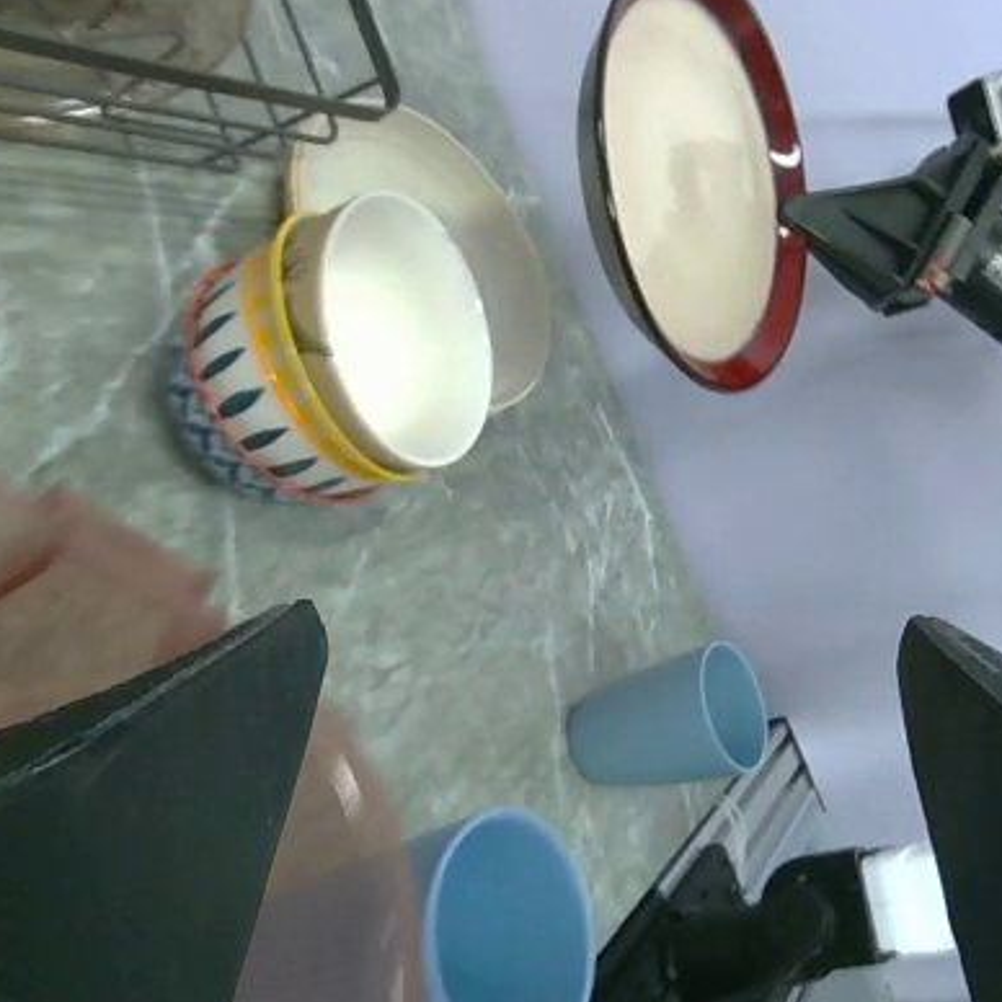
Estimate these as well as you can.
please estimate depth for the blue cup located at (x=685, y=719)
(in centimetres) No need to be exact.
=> 57
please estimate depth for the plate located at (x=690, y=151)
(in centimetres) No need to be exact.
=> 49
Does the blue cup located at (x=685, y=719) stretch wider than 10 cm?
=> no
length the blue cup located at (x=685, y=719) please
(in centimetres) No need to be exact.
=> 12
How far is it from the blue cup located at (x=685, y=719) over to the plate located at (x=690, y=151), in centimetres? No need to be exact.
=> 30
